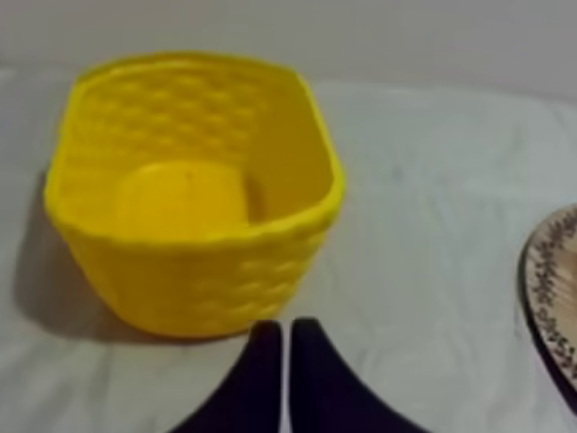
Prompt: Of the two, pixel (486,66) and pixel (166,416), which one is farther back? Answer in a sentence.
Response: My answer is pixel (486,66).

Prompt: Camera distance of pixel (39,12), in cm? Answer in a sentence.
Response: The depth is 62.2 cm.

Prompt: Which object, pixel (255,188) or pixel (47,372), has more distance to the camera? Answer in a sentence.
Response: Pixel (255,188) is farther.

Prompt: So how much further back is pixel (295,63) than pixel (394,180), then, in cm? Tell me briefly.
Response: 13.5 cm behind.

Prompt: How far from pixel (39,12) is pixel (255,188), in cm? Answer in a sentence.
Response: It comes to 37.8 cm.

